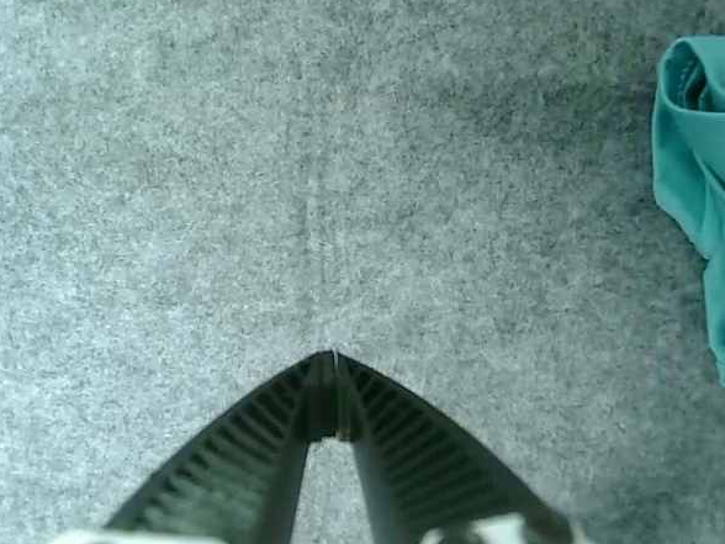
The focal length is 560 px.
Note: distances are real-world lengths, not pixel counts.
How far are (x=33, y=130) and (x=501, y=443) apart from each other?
0.197 metres

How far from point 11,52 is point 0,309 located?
90mm

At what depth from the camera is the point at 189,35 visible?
182 mm

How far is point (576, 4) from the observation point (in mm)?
174

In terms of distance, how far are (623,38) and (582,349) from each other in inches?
4.06

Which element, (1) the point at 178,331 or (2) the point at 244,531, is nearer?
(2) the point at 244,531

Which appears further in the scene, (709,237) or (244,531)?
(709,237)

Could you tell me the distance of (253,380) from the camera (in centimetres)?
20.6

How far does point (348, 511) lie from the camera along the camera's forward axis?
0.212m

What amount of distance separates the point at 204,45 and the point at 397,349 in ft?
0.400

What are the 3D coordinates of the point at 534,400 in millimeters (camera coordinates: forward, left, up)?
(203, -62, -46)

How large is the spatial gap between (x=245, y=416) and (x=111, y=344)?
0.386ft

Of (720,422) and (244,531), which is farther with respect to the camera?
(720,422)

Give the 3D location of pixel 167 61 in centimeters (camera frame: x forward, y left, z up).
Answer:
(18.3, 6.4, 6.9)

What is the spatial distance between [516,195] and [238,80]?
0.099 meters

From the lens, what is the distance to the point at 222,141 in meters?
0.187

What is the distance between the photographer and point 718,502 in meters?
0.206

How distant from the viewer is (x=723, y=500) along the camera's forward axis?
206 mm

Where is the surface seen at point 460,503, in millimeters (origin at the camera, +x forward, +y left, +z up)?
(87, -15, -35)

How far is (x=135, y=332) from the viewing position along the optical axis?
0.205 metres

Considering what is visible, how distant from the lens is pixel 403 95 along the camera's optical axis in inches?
7.10
